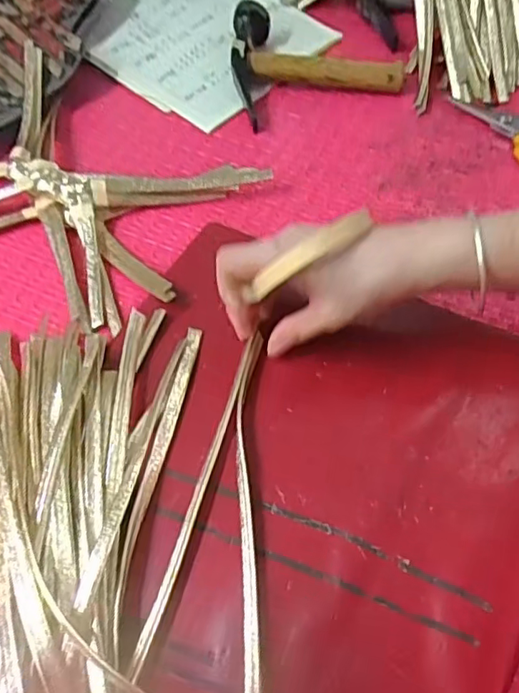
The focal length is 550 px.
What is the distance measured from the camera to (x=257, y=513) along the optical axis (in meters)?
0.310

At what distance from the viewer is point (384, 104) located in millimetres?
560

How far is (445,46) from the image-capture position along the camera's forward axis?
58.0 cm

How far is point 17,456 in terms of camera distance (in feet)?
1.078

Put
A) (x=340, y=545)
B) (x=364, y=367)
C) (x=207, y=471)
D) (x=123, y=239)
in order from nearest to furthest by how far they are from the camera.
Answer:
(x=340, y=545), (x=207, y=471), (x=364, y=367), (x=123, y=239)

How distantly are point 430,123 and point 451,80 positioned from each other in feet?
0.196

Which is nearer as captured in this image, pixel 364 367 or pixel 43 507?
pixel 43 507

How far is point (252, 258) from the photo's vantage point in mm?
333

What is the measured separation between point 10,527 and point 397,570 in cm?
20.8

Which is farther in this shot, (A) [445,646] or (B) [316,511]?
(B) [316,511]

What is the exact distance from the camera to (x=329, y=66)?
1.863 feet

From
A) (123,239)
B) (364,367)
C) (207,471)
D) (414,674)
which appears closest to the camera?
(414,674)

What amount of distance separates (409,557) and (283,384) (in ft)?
0.449

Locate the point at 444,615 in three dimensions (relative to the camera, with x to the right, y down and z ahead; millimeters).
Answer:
(98, 143, 264)

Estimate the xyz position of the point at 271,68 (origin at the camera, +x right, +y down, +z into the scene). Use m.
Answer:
(0.016, -0.238, 0.577)

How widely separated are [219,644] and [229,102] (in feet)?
1.580

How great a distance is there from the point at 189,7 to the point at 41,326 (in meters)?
0.401

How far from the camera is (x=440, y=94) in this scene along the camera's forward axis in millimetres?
563

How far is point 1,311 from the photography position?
450 mm

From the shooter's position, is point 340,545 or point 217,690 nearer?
point 217,690

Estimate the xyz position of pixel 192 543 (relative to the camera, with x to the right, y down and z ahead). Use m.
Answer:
(-0.038, 0.113, 0.304)

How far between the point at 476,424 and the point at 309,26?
1.571 ft

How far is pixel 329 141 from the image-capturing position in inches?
21.38
